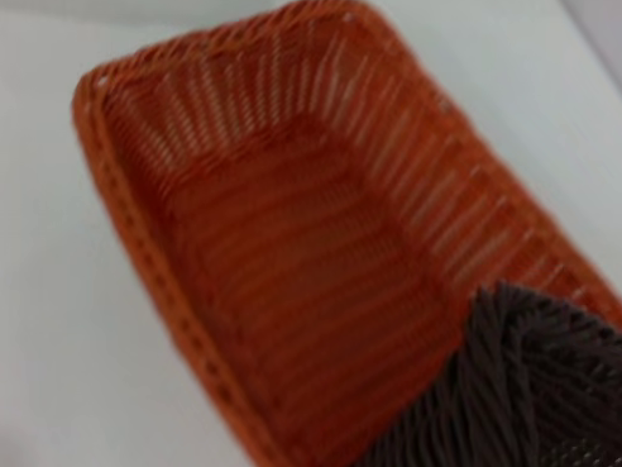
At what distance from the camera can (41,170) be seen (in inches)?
19.48

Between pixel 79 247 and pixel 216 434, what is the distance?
144 millimetres

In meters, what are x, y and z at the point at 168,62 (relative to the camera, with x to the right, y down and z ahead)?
(-0.078, -0.093, 0.424)

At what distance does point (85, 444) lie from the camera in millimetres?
409

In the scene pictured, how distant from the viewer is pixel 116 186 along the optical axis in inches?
15.32

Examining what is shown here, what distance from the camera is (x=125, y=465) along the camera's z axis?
405 mm

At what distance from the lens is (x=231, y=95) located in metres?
0.470

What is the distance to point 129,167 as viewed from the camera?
1.450 feet

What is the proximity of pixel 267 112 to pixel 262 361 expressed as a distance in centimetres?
16.5

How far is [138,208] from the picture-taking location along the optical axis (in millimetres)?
389

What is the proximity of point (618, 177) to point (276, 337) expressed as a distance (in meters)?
0.281

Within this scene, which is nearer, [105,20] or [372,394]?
[372,394]

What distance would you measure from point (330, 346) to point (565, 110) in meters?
0.274

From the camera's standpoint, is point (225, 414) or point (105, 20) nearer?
point (225, 414)

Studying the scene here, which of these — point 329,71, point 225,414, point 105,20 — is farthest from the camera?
point 105,20

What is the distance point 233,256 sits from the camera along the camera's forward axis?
47.0cm

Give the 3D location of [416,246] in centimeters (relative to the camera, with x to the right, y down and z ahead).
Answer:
(6.8, 0.8, 48.7)

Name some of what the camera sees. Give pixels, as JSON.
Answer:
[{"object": "brown basket", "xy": [548, 448]}]
